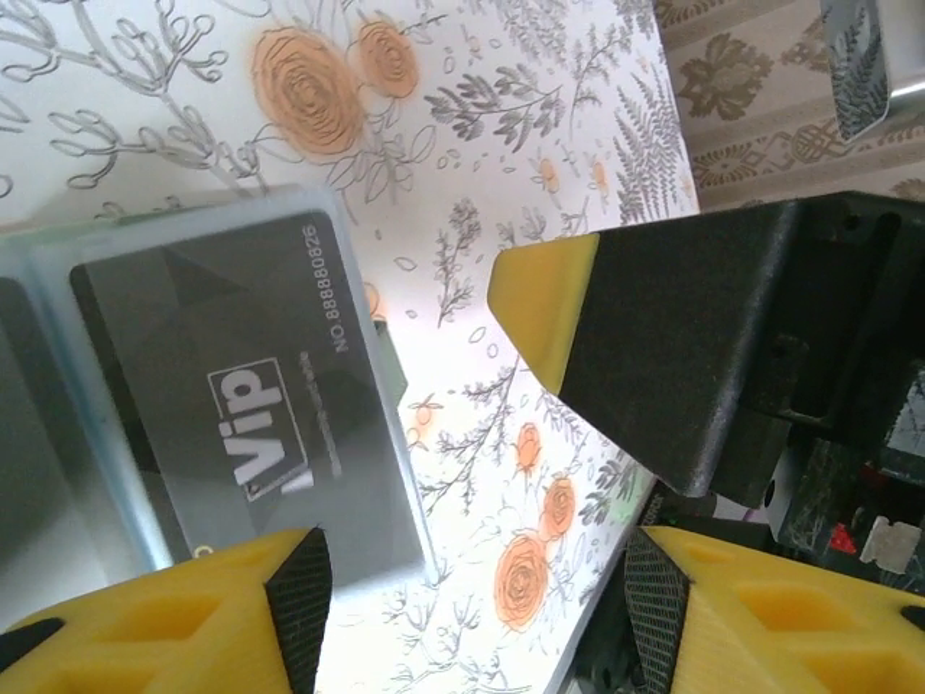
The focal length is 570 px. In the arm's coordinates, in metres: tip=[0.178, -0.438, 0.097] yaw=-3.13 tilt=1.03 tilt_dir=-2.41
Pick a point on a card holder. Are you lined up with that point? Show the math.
Card holder: pixel (44, 434)
Where the gripper would land if lowered straight down: (261, 518)
Gap right in the image ≈ -0.045 m
Gap up in the image ≈ 0.021 m
Image right, in the arm's axes = (cos(yaw), sin(yaw)) = (cos(-3.13), sin(-3.13)) = (-1.000, -0.012)
Image up, in the arm's axes = (-sin(yaw), cos(yaw)) = (0.012, -1.000)
Move = gap right * image right + gap up * image up = -0.045 * (-1.000, -0.012) + 0.021 * (0.012, -1.000) = (0.045, -0.020) m
New position = tip + move = (0.178, -0.438) + (0.045, -0.020) = (0.223, -0.458) m
Length of the move = sqrt(0.045^2 + (-0.020)^2) = 0.049 m
Lined up (within 0.02 m)? 0.049 >= 0.02, so no
